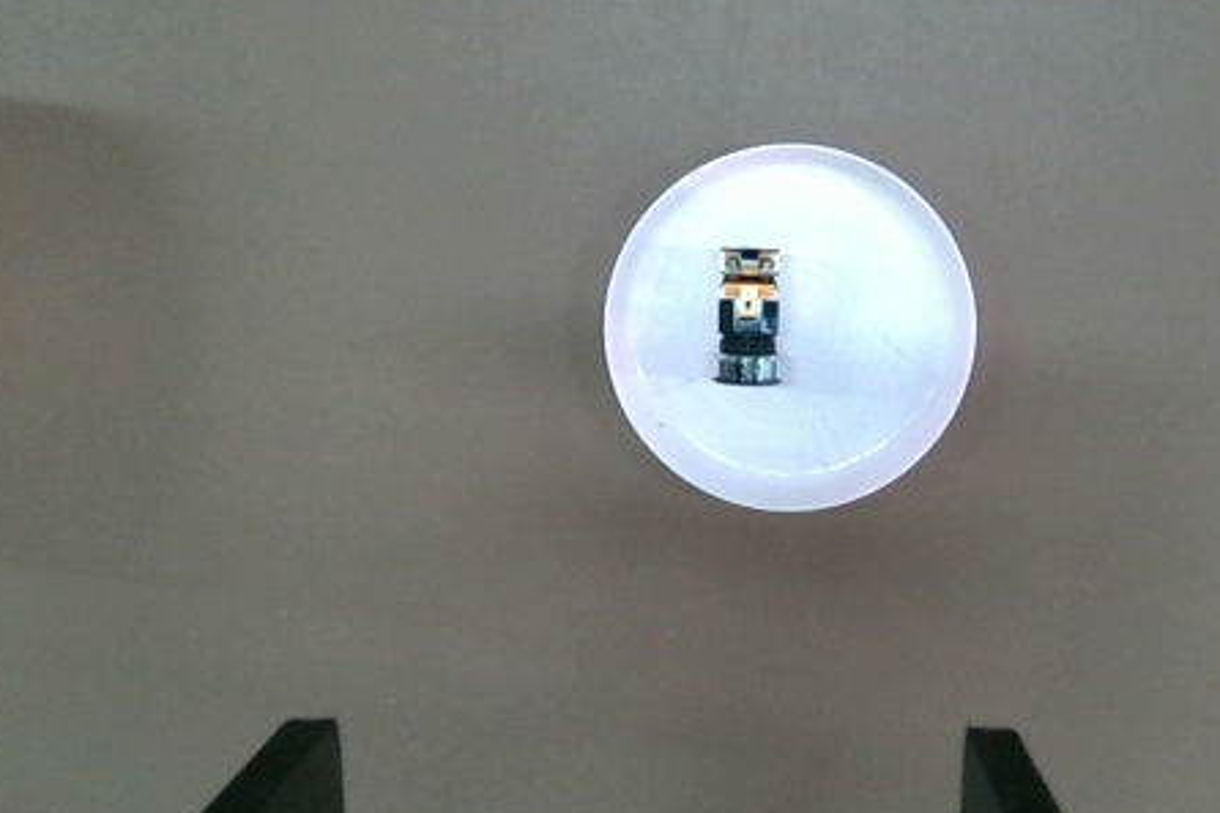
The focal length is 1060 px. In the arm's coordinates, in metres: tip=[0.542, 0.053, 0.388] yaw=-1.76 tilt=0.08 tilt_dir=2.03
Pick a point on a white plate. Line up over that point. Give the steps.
White plate: at (873, 275)
Spot straight below the gripper: (748, 370)
Gap right in the image ≈ 0.063 m
Gap up in the image ≈ 0.044 m
Image right, in the arm's axes = (cos(yaw), sin(yaw)) = (cos(-1.76), sin(-1.76)) = (-0.188, -0.982)
Image up, in the arm's axes = (-sin(yaw), cos(yaw)) = (0.982, -0.188)
Move = gap right · image right + gap up · image up = 0.063 · (-0.188, -0.982) + 0.044 · (0.982, -0.188) = (0.031, -0.070) m
Target = tip + move = (0.542, 0.053) + (0.031, -0.070) = (0.573, -0.017) m
Distance to move = √(0.031² + (-0.070)²) = 0.077 m
Lined up before the move (within 0.02 m)? 0.077 ≥ 0.02, so no
